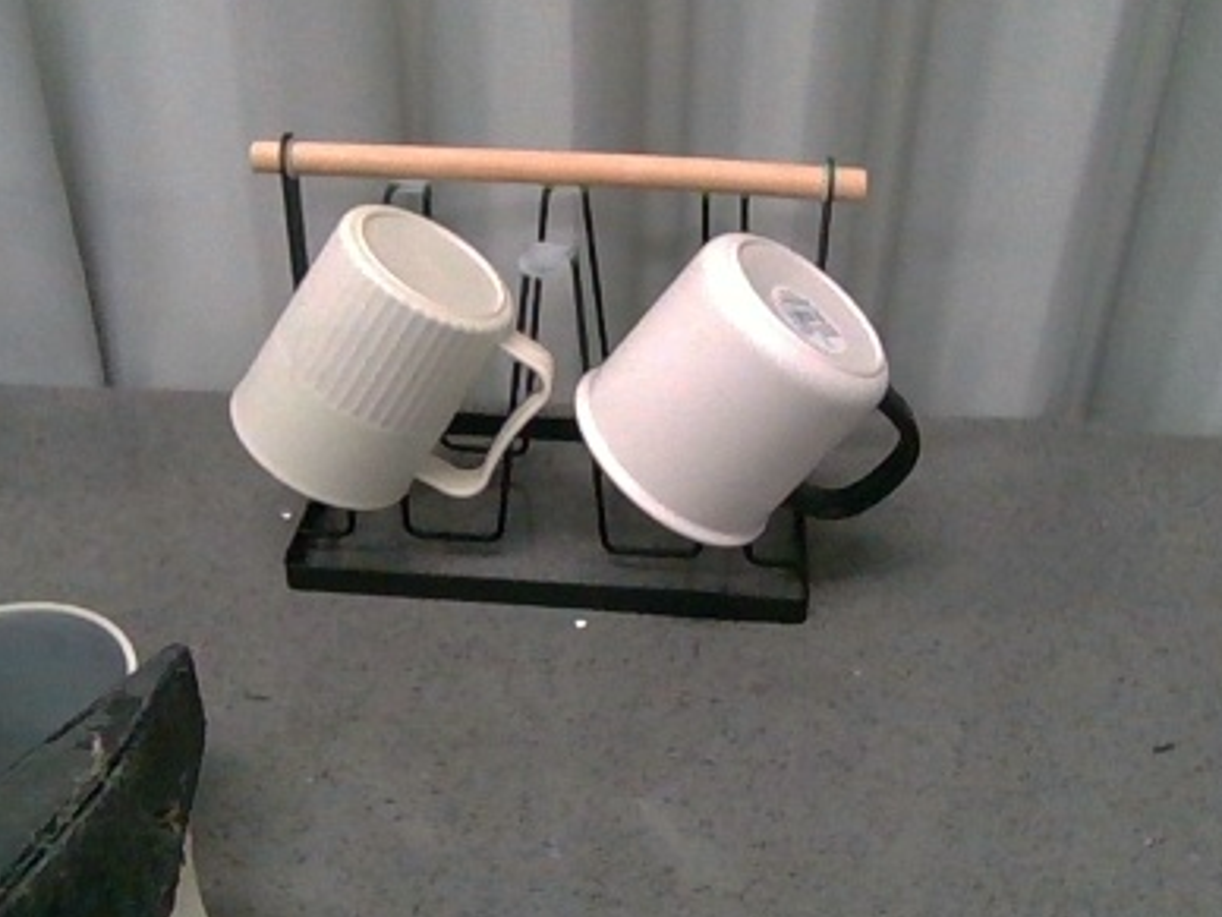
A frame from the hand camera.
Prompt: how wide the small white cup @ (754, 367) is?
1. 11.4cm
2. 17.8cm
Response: 1. 11.4cm

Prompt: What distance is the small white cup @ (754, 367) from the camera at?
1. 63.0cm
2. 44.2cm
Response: 2. 44.2cm

